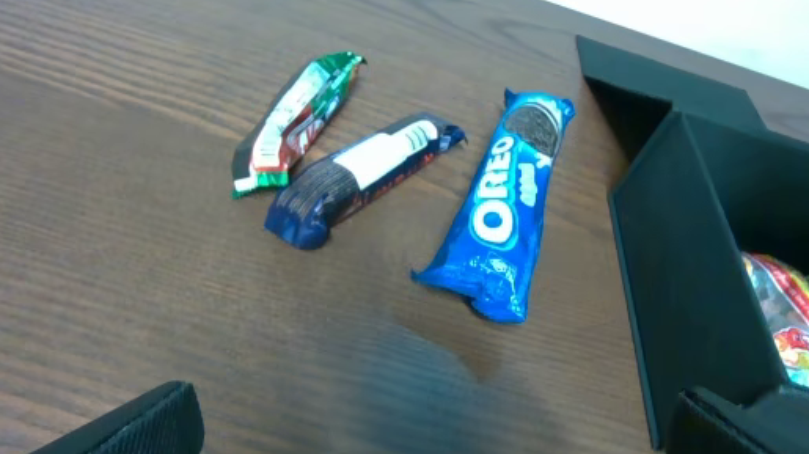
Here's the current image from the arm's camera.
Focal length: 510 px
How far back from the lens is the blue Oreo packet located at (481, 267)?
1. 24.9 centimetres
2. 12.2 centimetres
1. 24.9 centimetres
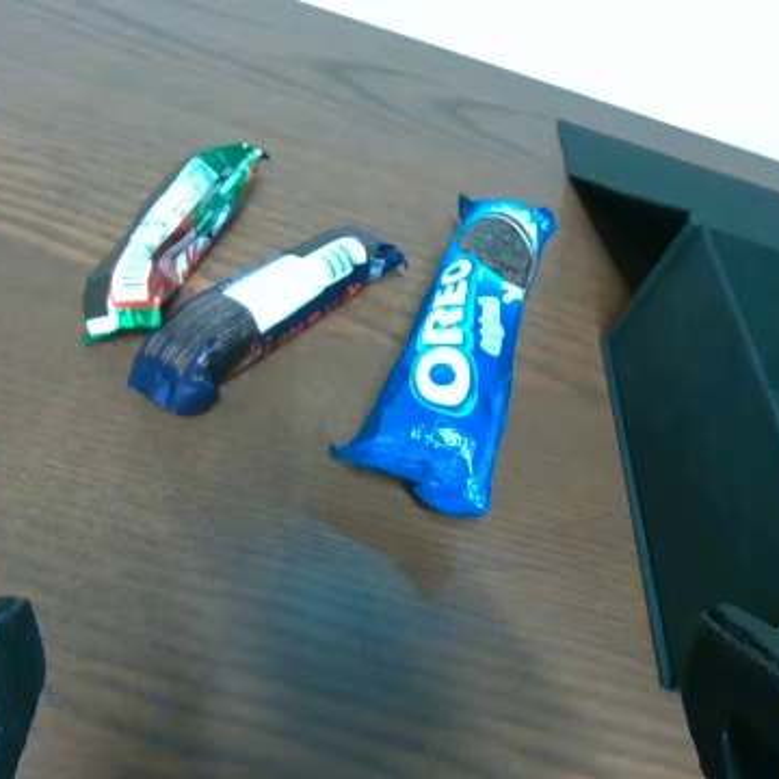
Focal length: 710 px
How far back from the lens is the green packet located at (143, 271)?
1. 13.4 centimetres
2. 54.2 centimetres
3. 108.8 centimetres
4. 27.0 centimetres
4. 27.0 centimetres
